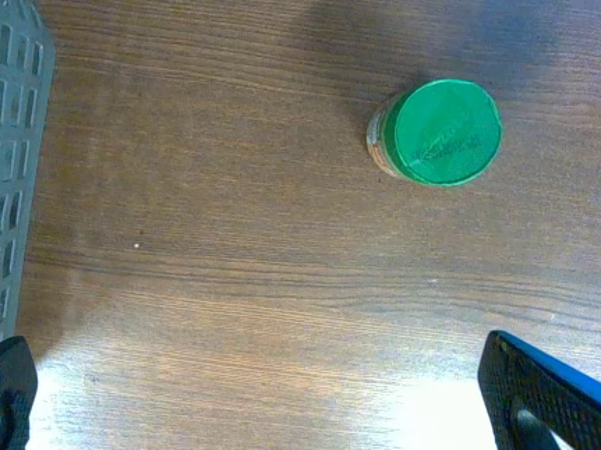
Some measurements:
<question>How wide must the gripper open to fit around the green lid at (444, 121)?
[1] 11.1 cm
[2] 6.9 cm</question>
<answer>[2]</answer>
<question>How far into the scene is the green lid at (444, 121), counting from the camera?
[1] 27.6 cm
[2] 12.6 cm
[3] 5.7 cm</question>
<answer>[1]</answer>
